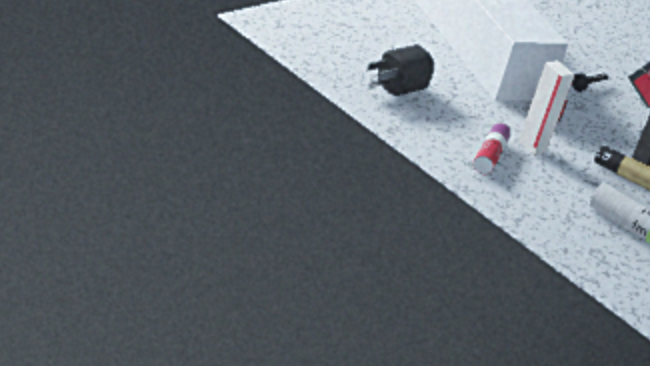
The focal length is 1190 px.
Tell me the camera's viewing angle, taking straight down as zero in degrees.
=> 56
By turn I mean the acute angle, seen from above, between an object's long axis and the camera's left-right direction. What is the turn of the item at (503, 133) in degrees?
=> 68
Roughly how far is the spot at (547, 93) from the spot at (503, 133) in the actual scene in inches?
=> 1.6
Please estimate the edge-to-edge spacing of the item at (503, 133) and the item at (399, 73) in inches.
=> 2.3
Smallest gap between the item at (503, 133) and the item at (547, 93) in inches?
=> 0.4
